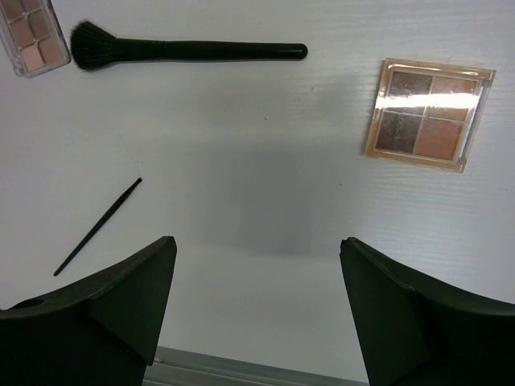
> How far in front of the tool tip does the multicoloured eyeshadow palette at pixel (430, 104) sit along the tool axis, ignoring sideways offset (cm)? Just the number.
10.5
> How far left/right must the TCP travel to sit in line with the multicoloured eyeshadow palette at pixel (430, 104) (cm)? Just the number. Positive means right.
11.7
